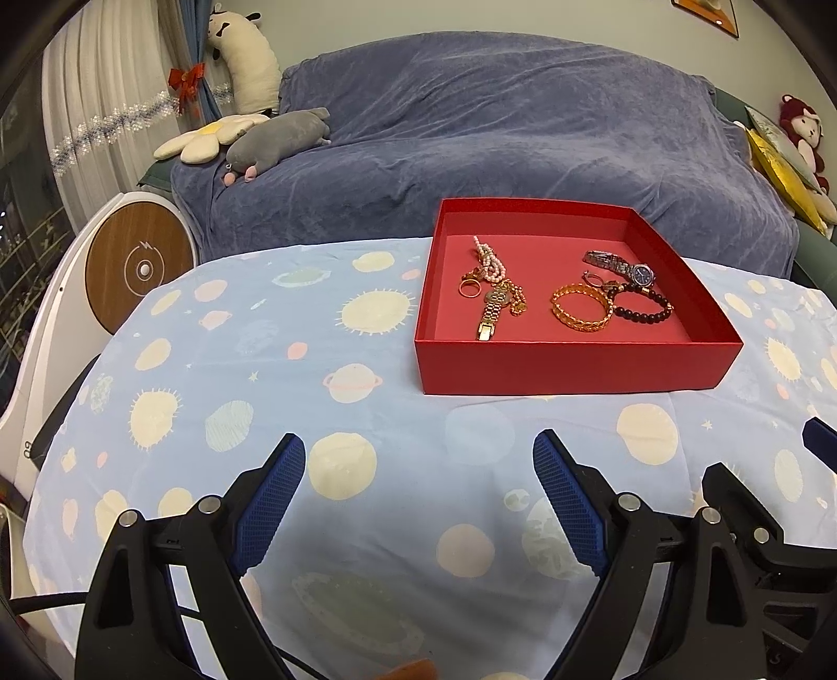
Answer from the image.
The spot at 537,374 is 2.2 centimetres above the tabletop.
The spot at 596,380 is 1.6 centimetres above the tabletop.
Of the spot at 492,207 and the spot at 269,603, the spot at 492,207 is higher.
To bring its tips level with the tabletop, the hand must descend 5.7 centimetres.
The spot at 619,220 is 3.2 centimetres above the tabletop.
